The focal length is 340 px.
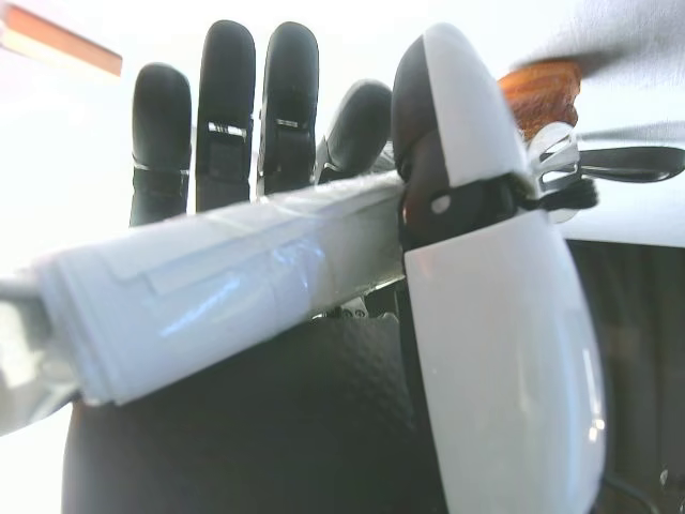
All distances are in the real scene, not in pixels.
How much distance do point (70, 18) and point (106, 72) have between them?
0.116 ft

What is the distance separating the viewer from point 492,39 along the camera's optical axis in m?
0.152

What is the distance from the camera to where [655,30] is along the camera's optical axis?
12.6cm

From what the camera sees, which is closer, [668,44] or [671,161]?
[668,44]

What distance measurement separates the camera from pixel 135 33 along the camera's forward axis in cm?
19.8

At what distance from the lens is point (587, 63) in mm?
154

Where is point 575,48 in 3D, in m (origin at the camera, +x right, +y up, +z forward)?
(0.104, 0.103, 0.146)

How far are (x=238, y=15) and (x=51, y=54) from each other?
12.9 centimetres

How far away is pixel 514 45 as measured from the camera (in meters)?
0.153

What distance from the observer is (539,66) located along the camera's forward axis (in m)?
0.160

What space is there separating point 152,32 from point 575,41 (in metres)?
0.227

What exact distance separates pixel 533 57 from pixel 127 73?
0.886 ft

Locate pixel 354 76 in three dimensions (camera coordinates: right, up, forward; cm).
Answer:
(0.6, 12.1, 20.5)

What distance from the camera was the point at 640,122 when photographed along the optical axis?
7.53 inches

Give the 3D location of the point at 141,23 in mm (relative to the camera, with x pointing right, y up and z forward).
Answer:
(-117, 146, 187)

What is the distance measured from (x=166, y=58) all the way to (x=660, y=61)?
279 mm

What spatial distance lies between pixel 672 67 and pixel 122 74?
0.327m

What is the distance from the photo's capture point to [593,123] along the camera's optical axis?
0.202 m

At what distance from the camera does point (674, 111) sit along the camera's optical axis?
6.84 inches
